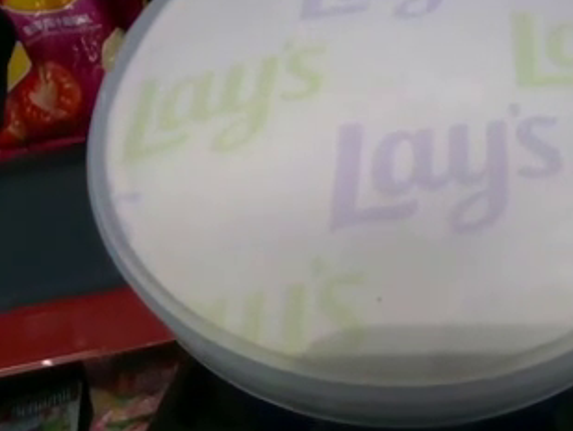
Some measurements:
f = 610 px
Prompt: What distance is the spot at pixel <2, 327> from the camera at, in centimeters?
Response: 37

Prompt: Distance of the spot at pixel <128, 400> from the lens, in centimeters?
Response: 75

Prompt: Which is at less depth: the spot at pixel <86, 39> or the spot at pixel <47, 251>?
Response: spot at pixel <47, 251>

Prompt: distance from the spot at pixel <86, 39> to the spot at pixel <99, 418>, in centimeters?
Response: 48

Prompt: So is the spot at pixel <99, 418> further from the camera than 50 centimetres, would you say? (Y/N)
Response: Y

